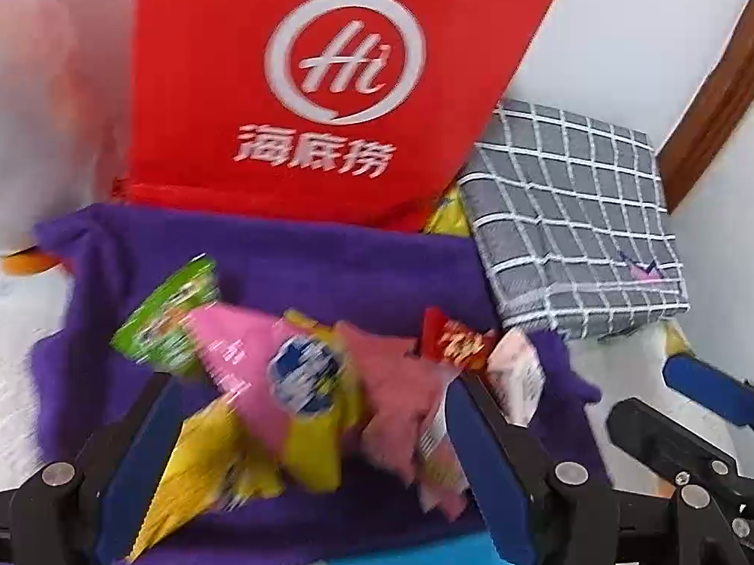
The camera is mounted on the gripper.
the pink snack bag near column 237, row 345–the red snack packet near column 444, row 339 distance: 15.5 centimetres.
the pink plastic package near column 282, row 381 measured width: 5.4 centimetres.
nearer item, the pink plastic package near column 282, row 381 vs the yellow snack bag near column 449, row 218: The pink plastic package.
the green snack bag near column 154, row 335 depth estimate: 23.8 centimetres.
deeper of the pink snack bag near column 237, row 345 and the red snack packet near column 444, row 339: The red snack packet.
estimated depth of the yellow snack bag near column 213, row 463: 18.6 centimetres.
